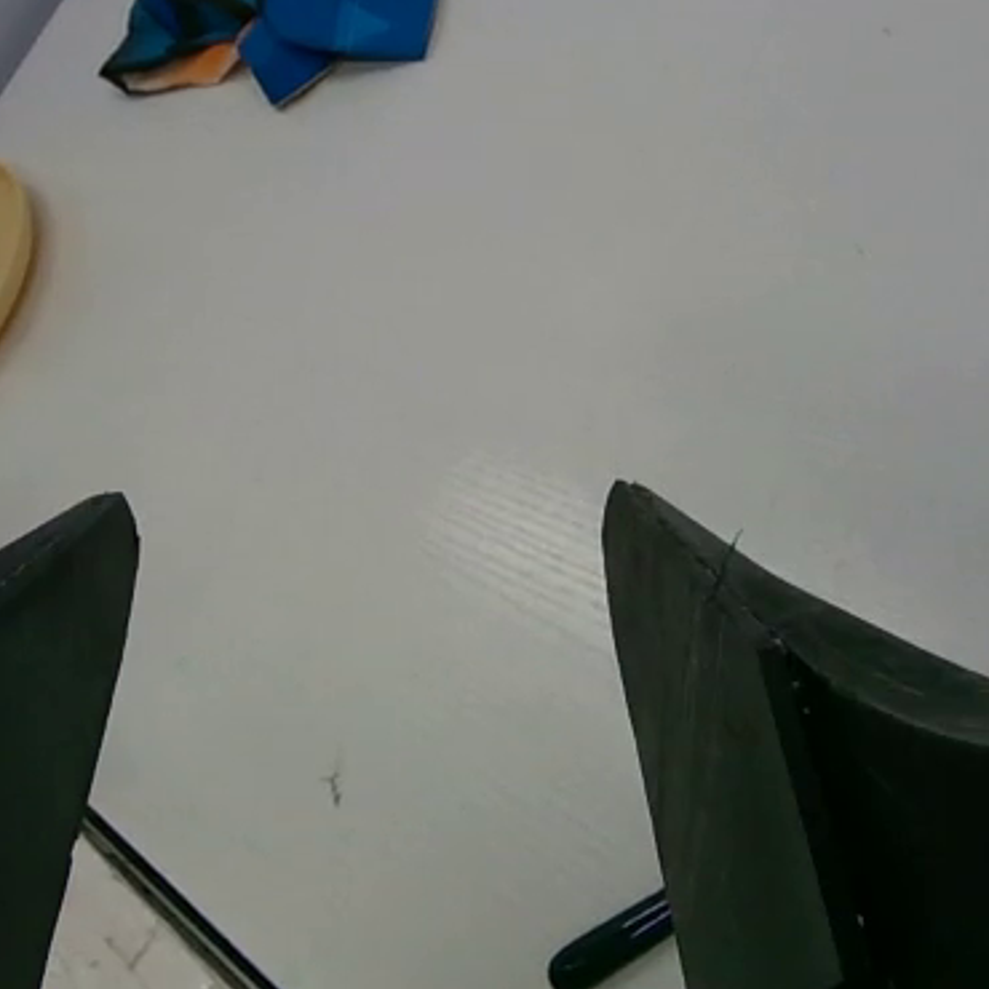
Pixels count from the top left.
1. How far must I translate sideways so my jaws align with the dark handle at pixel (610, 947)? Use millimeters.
71 to the right
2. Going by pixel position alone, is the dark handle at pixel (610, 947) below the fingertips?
yes
